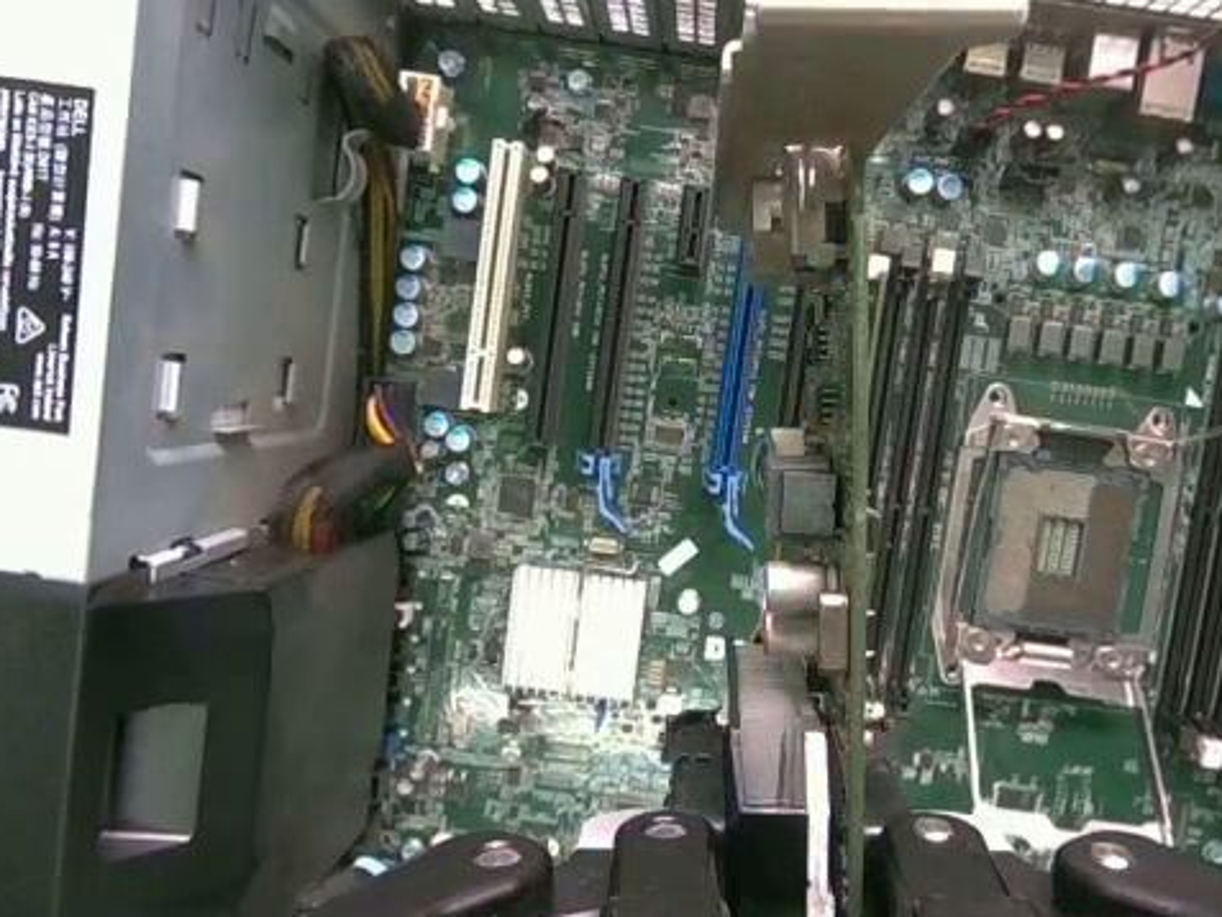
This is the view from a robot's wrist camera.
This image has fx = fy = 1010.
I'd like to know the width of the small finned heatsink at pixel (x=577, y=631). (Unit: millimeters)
45 mm
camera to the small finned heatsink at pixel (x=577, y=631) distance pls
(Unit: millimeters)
334 mm
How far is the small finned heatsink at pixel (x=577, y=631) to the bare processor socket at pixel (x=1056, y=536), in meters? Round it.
0.16 m
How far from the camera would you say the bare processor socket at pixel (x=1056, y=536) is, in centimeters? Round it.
34 cm
